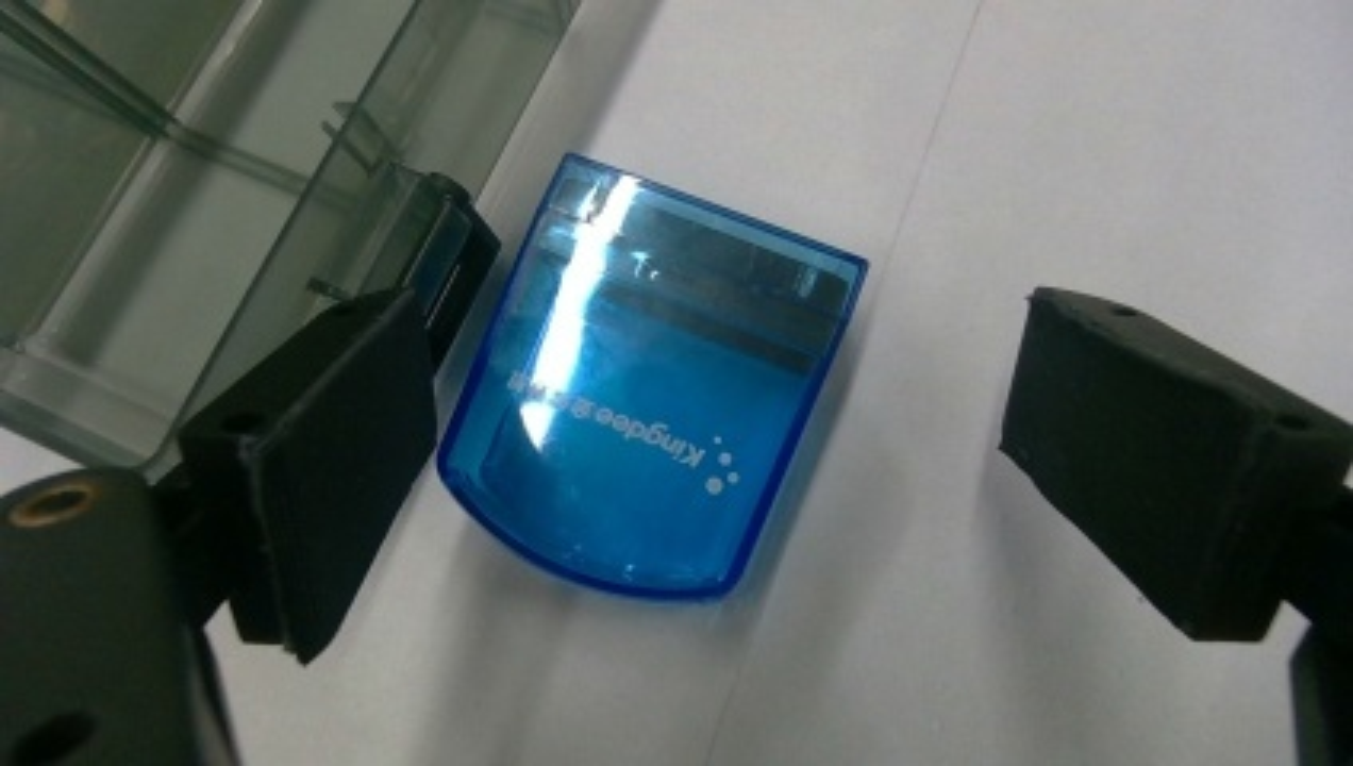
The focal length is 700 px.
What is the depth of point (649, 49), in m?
0.137
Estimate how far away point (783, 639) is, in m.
0.112
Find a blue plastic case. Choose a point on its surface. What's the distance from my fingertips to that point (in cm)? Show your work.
Where the fingertips would meet: at (707, 353), depth ~ 10.8 cm
Blue plastic case: at (658, 346), depth ~ 10.3 cm
Forward = object depth - fingertip depth = 10.3 - 10.8 = -0.5 cm
Right of the fingertips ~ -0.7 cm
Down from the fingertips ~ -0.1 cm
Total distance = sqrt(forward**2 + right**2 + down**2) = sqrt((-0.5)**2 + (-0.7)**2 + (-0.1)**2) = 0.9 cm
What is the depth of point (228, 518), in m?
0.063
